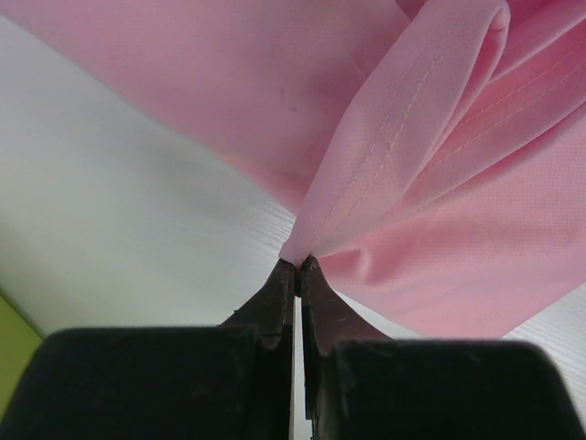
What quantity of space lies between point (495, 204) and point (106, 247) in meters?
0.216

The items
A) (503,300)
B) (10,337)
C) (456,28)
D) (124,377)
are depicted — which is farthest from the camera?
(10,337)

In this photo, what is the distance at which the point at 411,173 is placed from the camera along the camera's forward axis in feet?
0.435

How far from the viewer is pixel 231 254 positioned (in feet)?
0.689

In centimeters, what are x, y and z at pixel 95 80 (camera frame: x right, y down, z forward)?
(-9.8, -6.8, 17.2)

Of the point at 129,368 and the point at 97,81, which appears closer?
the point at 129,368

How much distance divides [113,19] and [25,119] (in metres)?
0.073

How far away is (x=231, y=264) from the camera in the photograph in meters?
0.213

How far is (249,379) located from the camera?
0.116 ft

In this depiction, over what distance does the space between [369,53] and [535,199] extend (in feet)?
0.340

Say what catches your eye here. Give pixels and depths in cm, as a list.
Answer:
- pink t-shirt (394, 165): 12.9 cm

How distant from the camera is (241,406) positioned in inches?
1.26

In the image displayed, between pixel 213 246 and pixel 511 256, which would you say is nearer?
pixel 511 256

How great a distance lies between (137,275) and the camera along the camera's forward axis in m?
0.222

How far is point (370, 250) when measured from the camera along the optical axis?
0.582 feet

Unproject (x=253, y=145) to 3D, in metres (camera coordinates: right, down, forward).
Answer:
(-0.022, -0.038, 0.180)

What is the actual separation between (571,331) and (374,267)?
14.0cm

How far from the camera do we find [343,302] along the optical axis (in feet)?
0.312
